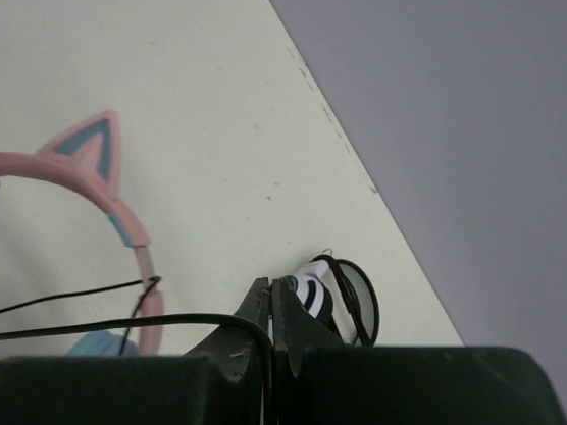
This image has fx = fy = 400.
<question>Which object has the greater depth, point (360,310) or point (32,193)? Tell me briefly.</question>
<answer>Farther: point (360,310)</answer>
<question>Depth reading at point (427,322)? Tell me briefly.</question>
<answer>It's roughly 697 millimeters from the lens.</answer>
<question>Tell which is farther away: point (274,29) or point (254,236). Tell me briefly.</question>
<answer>Point (274,29) is further.</answer>
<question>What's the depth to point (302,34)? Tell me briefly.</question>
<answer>I'd estimate 659 millimeters.</answer>
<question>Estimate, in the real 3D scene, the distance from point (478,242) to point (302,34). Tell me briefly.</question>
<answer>Around 434 millimeters.</answer>
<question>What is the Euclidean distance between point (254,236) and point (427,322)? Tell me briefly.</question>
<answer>Around 363 millimeters.</answer>
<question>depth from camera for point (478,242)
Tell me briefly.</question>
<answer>That's 623 millimeters.</answer>
